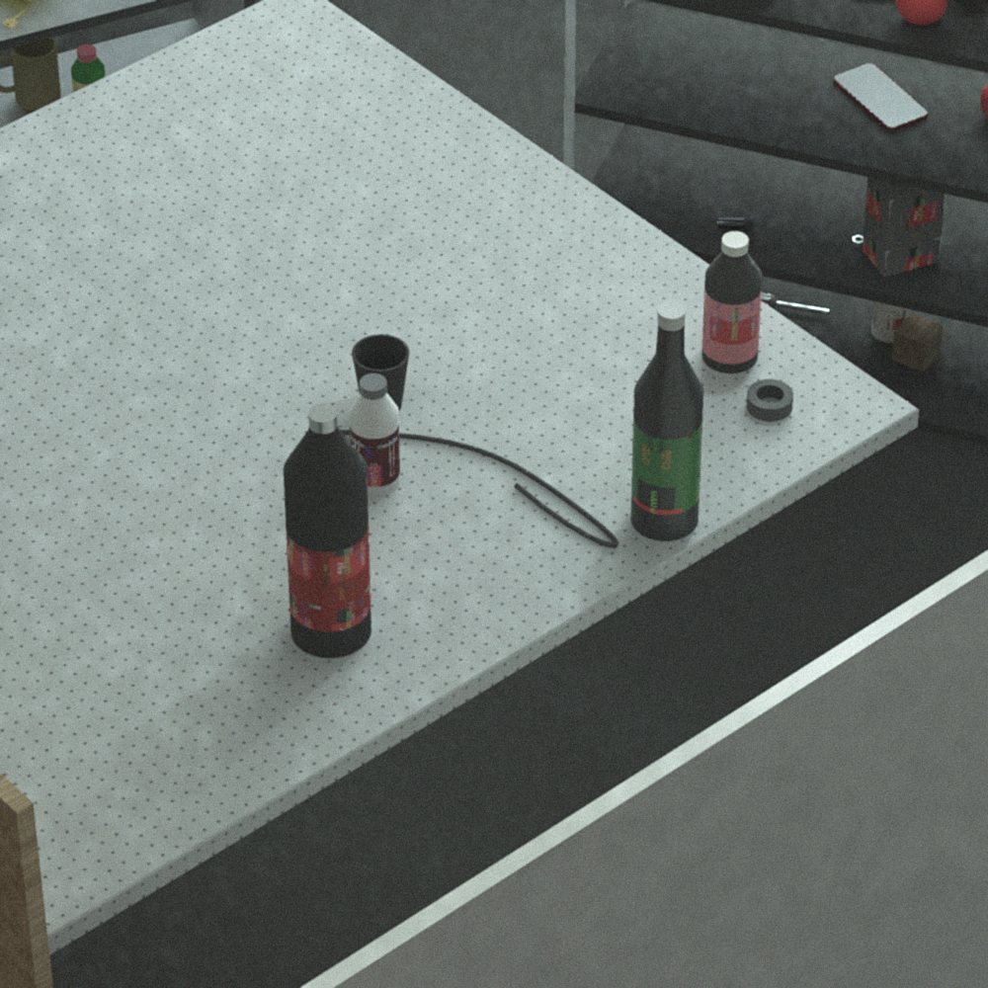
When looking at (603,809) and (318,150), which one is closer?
(603,809)

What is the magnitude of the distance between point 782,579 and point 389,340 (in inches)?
42.65

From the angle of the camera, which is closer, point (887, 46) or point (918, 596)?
point (918, 596)

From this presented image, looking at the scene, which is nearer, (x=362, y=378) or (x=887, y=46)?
(x=362, y=378)

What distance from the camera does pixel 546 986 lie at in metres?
4.149

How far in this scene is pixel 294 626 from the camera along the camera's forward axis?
4.494 meters

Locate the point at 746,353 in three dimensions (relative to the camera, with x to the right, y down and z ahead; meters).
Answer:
(0.292, -0.163, 4.832)

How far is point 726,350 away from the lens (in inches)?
189.92

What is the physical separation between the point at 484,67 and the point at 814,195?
0.813 m

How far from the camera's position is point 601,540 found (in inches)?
182.09

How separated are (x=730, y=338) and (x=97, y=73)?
186.3 cm

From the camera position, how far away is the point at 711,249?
19.220 feet

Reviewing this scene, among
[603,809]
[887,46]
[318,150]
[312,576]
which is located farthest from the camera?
[887,46]

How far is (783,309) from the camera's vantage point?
609.2 centimetres

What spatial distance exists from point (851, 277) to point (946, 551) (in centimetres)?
40.9

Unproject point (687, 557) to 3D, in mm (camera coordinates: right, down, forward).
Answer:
(214, 71, 4633)

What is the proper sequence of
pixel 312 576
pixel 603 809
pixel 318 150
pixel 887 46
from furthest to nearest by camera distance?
pixel 887 46 > pixel 318 150 > pixel 312 576 > pixel 603 809

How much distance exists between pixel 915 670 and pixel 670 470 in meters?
0.402

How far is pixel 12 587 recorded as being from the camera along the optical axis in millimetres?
4580

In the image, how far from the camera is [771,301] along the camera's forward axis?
19.933 ft

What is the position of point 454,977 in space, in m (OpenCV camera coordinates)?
(-0.038, 0.466, 4.024)

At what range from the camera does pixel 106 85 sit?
5.268m

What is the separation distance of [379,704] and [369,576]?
0.138m
